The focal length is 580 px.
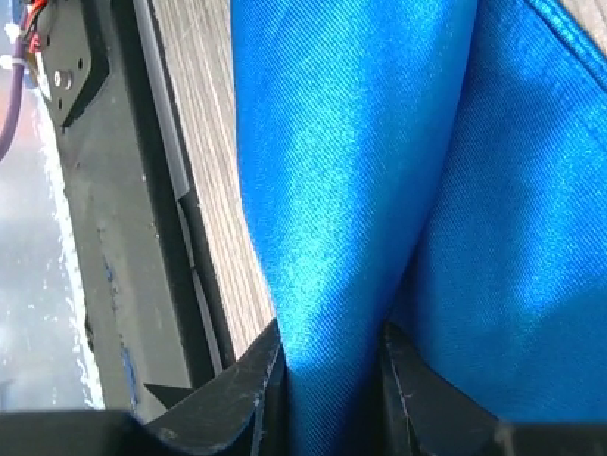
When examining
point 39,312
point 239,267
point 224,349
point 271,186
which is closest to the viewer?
point 271,186

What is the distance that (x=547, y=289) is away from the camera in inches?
4.25

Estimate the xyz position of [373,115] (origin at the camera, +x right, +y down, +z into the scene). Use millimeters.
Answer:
(13, -21, 109)

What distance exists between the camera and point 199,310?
0.26m

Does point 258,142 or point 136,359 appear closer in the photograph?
point 258,142

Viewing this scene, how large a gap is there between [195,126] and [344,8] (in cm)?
13.0

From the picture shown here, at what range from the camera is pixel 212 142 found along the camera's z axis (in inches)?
8.72

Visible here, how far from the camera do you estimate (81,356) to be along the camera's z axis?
0.35m

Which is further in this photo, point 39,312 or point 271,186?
point 39,312

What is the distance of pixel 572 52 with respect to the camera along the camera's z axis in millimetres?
107

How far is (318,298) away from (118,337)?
21.8cm

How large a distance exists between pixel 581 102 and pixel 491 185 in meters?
0.02

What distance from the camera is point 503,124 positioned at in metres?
0.12

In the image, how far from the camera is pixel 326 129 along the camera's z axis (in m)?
0.11

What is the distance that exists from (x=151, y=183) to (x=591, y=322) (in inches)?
8.39

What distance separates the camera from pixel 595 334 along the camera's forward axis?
10.1cm

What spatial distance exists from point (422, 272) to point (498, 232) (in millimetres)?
20

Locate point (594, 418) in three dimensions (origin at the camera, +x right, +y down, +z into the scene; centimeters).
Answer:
(5.5, 3.6, 10.2)

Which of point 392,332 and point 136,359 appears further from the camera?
point 136,359

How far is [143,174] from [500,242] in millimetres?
196

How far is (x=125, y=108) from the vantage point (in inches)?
11.15

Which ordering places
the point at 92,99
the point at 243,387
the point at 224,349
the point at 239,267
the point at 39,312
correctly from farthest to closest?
the point at 39,312, the point at 92,99, the point at 224,349, the point at 239,267, the point at 243,387

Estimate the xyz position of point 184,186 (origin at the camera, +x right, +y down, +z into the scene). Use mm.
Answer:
(-55, -19, 277)
